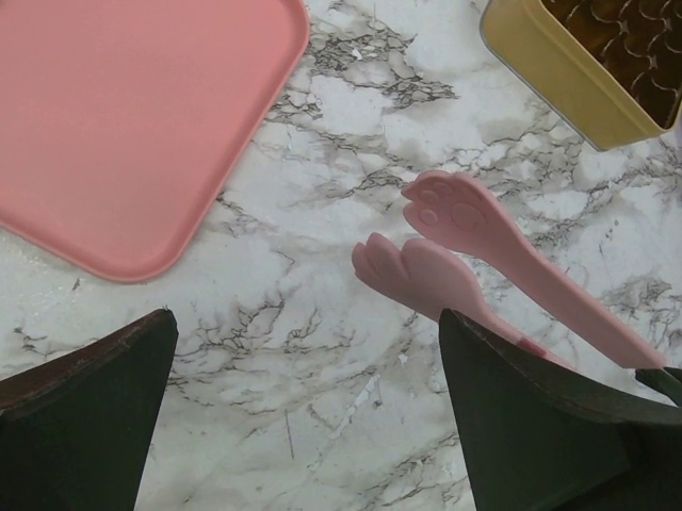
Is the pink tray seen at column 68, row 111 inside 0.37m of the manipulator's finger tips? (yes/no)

Yes

